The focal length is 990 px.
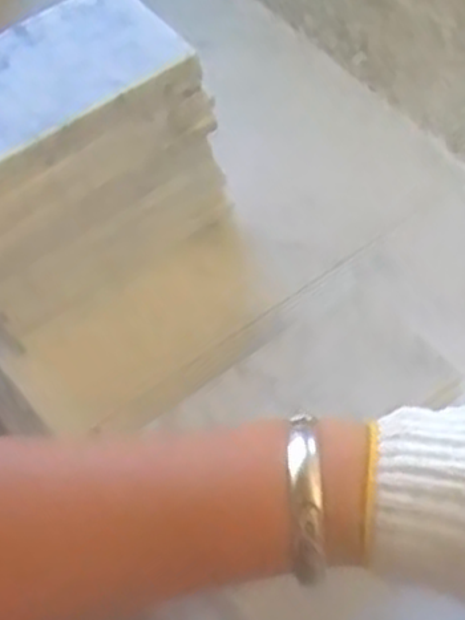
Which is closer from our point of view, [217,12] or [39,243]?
[39,243]

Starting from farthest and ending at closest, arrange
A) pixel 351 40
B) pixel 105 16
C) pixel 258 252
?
pixel 351 40
pixel 258 252
pixel 105 16

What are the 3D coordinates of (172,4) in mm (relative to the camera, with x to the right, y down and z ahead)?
(-42, -216, 747)

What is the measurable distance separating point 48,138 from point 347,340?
171mm

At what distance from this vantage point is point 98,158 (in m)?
0.511

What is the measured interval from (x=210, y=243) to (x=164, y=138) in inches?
3.45

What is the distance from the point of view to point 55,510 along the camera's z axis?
1.011 feet

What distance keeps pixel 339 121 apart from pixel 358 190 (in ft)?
0.210

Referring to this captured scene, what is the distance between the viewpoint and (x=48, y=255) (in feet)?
1.742

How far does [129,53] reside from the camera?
0.514 metres

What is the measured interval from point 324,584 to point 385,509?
0.601 ft

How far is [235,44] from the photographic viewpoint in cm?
72.2

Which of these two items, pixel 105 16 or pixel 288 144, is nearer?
pixel 105 16

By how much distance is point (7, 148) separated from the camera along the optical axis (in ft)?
1.572

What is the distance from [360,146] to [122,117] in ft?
0.668

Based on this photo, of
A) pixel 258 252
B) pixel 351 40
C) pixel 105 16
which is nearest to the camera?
pixel 105 16

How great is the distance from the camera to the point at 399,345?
0.491 meters

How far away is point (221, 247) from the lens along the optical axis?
606 millimetres

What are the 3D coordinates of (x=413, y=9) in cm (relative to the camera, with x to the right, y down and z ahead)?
(12.9, -21.0, 73.0)

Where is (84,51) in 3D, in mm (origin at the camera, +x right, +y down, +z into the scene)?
(-73, -126, 515)

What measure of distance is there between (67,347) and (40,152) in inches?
5.32

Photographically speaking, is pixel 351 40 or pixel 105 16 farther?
pixel 351 40

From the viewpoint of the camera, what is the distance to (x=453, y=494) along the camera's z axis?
29.4cm
